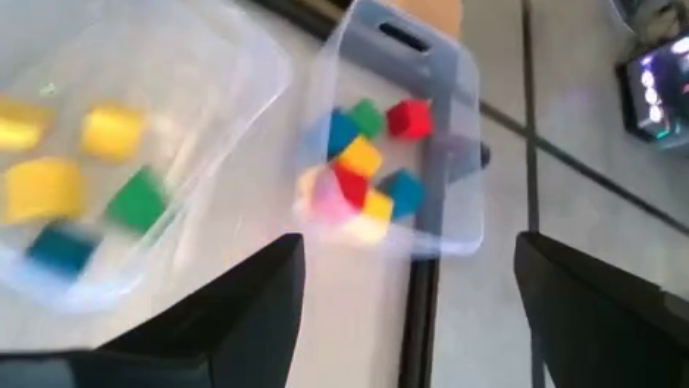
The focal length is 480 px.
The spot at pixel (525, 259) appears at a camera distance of 10.0 centimeters.
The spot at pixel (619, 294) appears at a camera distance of 7.2 centimeters.
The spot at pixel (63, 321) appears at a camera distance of 28.4 centimeters.
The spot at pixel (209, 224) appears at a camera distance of 34.7 centimeters.
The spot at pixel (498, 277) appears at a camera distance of 170.5 centimeters.
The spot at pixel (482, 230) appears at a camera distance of 36.9 centimeters.
